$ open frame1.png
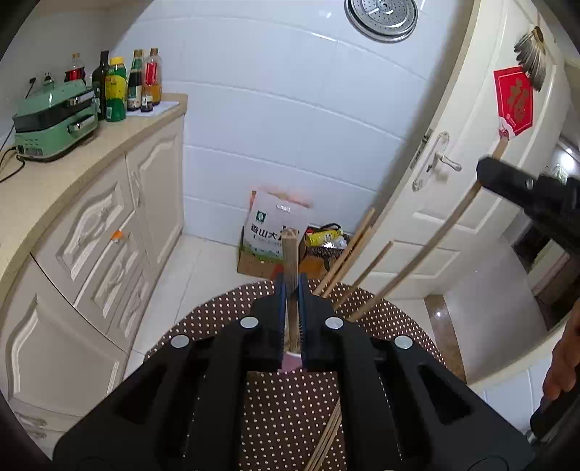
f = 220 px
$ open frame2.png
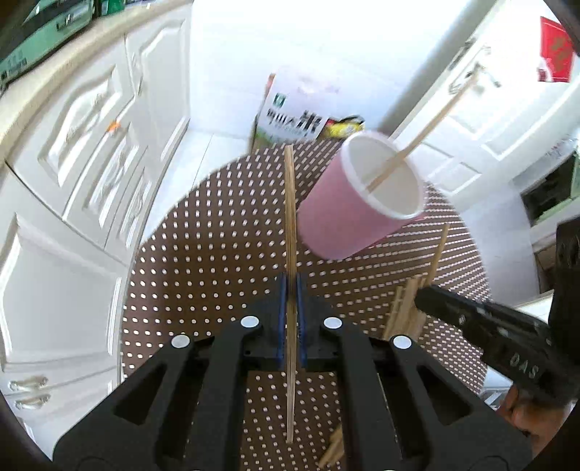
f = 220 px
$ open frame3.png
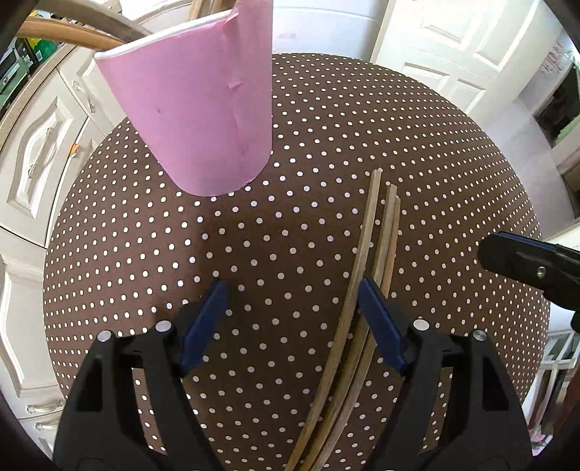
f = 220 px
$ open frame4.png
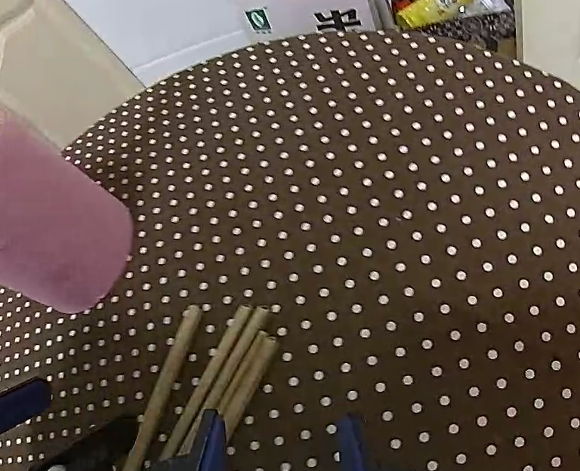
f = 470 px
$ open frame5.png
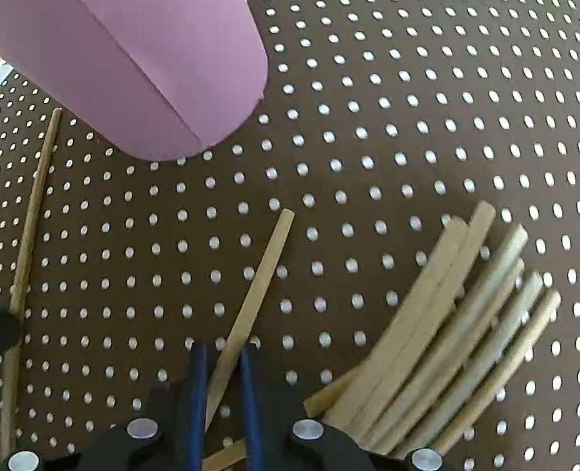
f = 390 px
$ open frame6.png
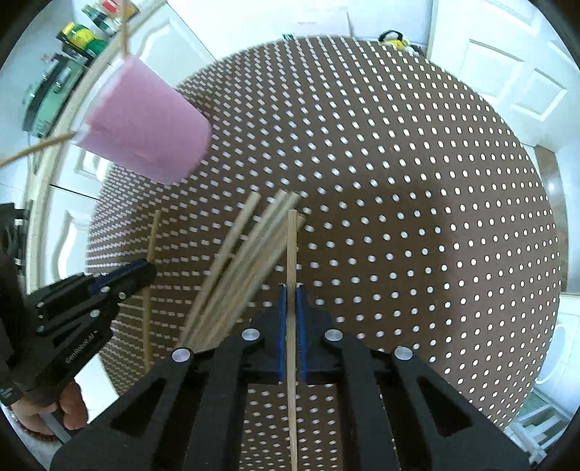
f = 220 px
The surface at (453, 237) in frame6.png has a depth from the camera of 10.8 centimeters.
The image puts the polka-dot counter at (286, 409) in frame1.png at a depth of 22.8 centimeters.
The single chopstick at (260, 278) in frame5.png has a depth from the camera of 11.9 centimeters.
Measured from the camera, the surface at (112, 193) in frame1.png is 47.1 centimeters away.
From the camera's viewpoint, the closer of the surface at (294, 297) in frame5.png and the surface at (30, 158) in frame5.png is the surface at (294, 297) in frame5.png.
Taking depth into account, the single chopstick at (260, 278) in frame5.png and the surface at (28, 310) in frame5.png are 10.4 centimeters apart.
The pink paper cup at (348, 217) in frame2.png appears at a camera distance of 16.2 centimeters.
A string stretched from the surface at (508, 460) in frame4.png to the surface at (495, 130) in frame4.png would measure 15.0 centimeters.
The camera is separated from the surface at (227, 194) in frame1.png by 106.3 centimeters.
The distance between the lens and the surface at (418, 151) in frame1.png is 65.8 centimeters.
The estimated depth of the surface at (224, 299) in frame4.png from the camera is 22.2 centimeters.
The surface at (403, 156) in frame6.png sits 12.4 centimeters from the camera.
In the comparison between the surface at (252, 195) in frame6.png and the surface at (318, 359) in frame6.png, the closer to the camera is the surface at (318, 359) in frame6.png.
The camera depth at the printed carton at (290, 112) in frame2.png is 78.8 centimeters.
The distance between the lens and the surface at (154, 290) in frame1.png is 93.5 centimeters.
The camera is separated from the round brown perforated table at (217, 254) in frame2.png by 19.9 centimeters.
